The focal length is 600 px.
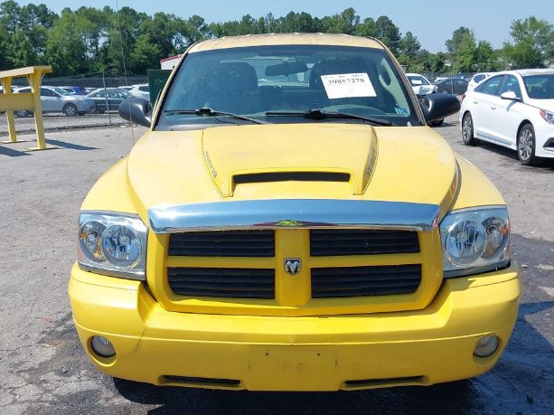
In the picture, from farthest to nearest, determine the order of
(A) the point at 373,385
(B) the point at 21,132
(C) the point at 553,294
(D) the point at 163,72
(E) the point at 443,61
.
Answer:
(E) the point at 443,61
(B) the point at 21,132
(D) the point at 163,72
(C) the point at 553,294
(A) the point at 373,385

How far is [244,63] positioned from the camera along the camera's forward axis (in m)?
4.12

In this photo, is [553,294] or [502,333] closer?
[502,333]

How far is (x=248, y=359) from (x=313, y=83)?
7.25 ft

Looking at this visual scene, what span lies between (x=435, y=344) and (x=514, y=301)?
1.36ft

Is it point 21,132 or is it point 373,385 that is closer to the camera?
point 373,385

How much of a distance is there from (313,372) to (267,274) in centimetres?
43

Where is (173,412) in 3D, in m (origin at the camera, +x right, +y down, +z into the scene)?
(-0.54, 1.06, 3.04)

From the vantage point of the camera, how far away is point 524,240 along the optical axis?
609 cm

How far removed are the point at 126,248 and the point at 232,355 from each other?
2.19 ft

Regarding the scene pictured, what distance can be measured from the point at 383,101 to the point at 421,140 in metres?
0.69

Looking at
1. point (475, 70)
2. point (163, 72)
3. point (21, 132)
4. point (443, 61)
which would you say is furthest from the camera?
point (443, 61)

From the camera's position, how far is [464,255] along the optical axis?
8.47 ft

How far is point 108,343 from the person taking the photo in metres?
2.47

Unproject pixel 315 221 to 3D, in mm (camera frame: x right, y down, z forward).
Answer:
(150, 56, 2330)

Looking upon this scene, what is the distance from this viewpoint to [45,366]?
3.50m

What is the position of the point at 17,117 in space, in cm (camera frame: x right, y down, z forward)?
(-1277, -441, 2920)

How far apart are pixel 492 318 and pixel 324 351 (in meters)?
0.70

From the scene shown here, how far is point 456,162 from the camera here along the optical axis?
10.3 feet

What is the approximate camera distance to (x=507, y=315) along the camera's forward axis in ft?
8.12

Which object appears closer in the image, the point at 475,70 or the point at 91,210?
the point at 91,210

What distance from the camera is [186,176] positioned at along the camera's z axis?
8.84 feet

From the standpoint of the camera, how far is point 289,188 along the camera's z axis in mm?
2502
